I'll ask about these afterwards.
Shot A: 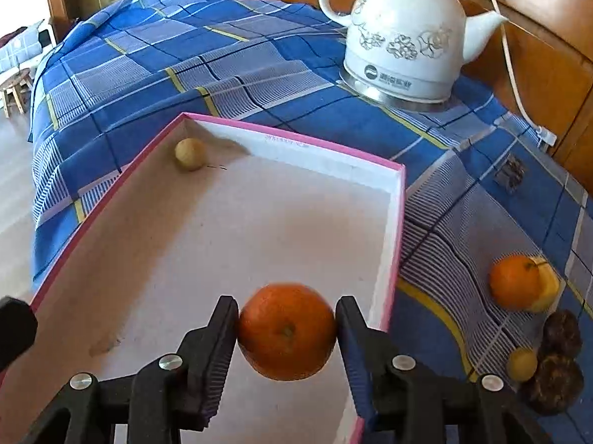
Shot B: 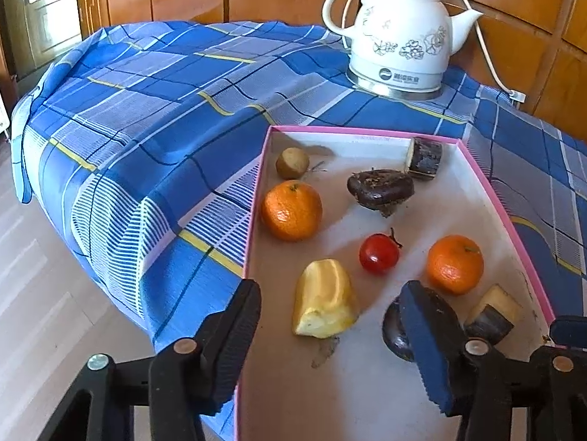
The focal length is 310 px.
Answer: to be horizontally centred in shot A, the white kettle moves left.
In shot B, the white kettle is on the right.
